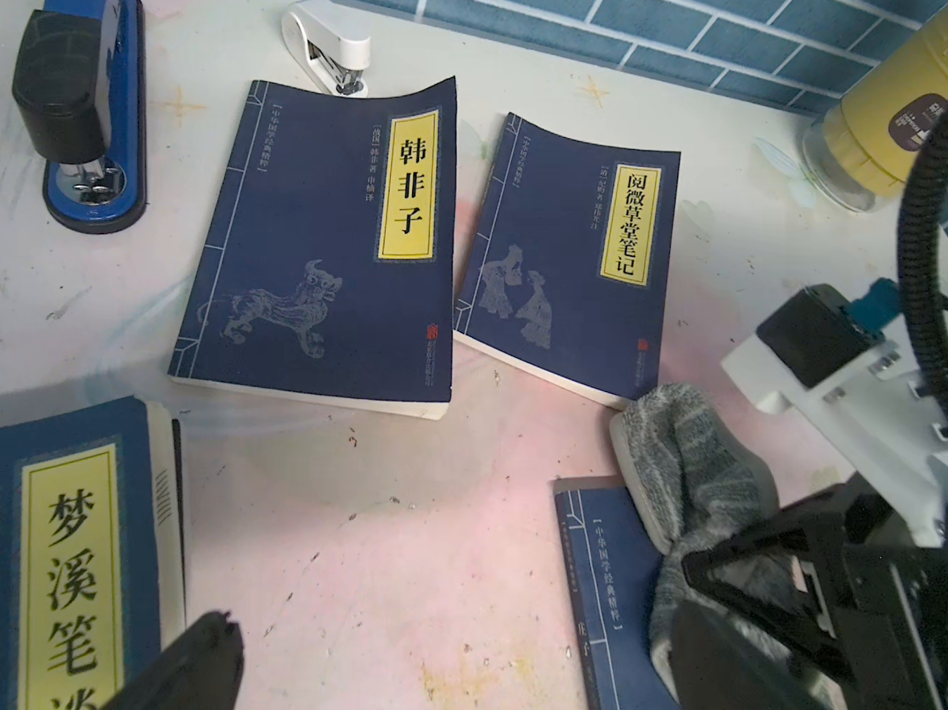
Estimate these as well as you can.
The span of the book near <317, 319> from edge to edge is 125mm.
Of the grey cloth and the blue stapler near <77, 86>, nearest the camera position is the blue stapler.
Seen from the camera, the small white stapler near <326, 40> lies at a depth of 284mm.
